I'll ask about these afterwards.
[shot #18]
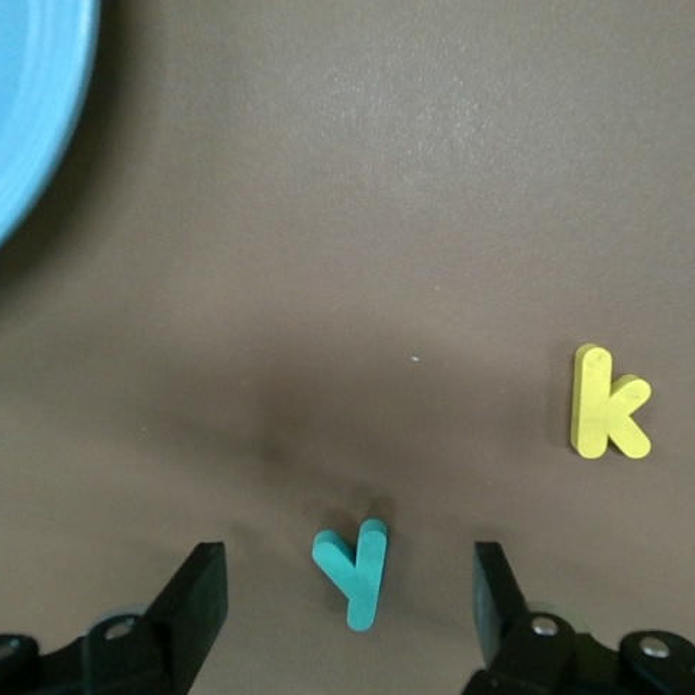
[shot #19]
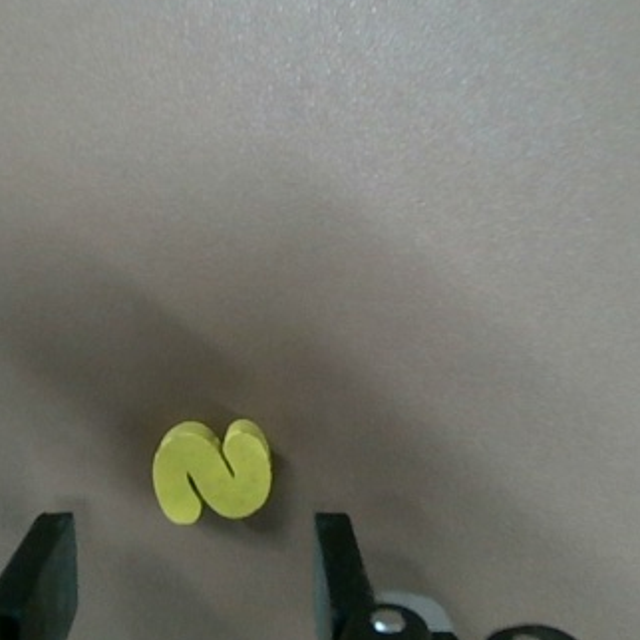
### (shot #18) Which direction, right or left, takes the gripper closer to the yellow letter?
right

